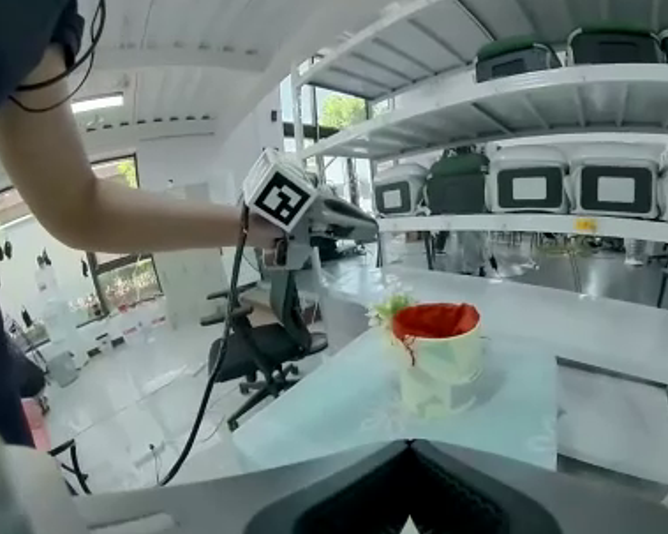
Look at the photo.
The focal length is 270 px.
Input: Depth check: is the container @ [439, 362] in front of point [631, 115] from the camera's point of view? Answer yes or no.
Output: Yes
Input: Depth check: is the bench @ [385, 397] in front of point [499, 126] from the camera's point of view? Answer yes or no.
Output: Yes
Input: Depth check: is point [304, 423] in front of point [453, 171] from the camera's point of view? Answer yes or no.
Output: Yes
Input: Depth check: is point [307, 312] in front of point [235, 147] from the camera's point of view? Answer yes or no.
Output: Yes
Input: Is point [274, 325] less than 300 centimetres out from the lens? Answer yes or no.
Output: Yes
